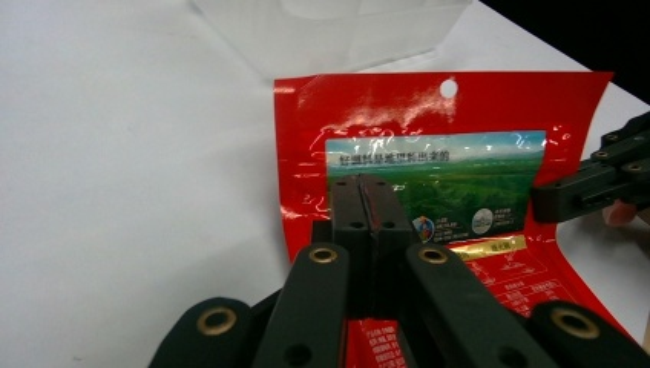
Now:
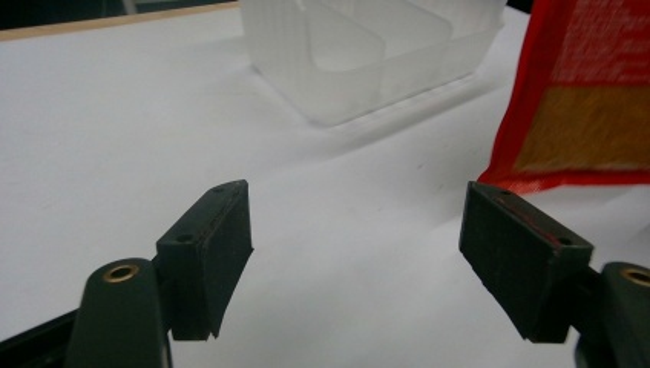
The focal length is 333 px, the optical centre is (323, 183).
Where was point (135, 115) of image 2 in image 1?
[16, 41]
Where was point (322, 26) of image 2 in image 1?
out of view
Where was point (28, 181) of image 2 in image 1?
out of view
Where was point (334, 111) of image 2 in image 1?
[296, 69]
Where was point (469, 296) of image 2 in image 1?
hidden
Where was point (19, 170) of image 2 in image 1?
out of view
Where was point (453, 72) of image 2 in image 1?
[417, 45]
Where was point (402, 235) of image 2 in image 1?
hidden
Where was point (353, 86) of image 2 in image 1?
[321, 41]
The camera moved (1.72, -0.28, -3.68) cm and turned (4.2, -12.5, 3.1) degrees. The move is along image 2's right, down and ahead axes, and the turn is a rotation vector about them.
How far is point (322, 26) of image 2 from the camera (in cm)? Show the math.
In image 1: out of view, so can't triangulate
Depth ≈ 28.6 cm
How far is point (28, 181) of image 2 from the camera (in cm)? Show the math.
In image 1: out of view, so can't triangulate
Depth ≈ 20.3 cm
